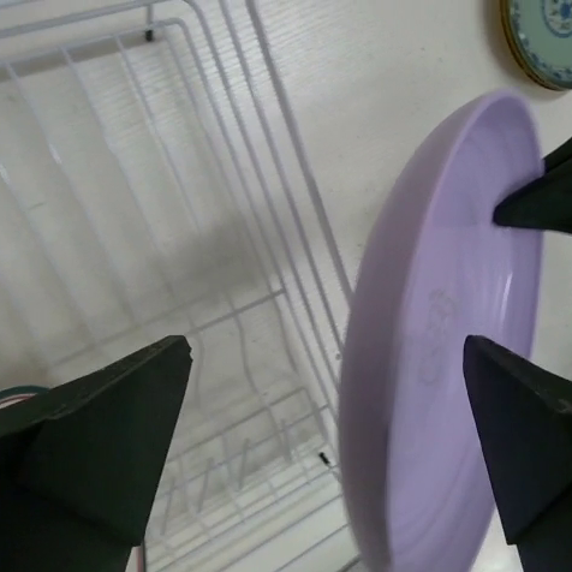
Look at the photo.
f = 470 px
To line the gripper up with the dish rack seen at (138, 203), it needs to move 13.3 cm left.
In the left-right direction, the blue-flowered plate seen at (566, 42) is displaced from the claw by 21.6 cm right.
Horizontally, the lilac plate seen at (446, 275) is offset from the gripper to the right.
Measured along the approach axis, the fingertips are short of the lilac plate seen at (446, 275) by 5.9 cm.
The fingertips would come level with the dish rack seen at (138, 203) after a forward move of 17.2 cm.
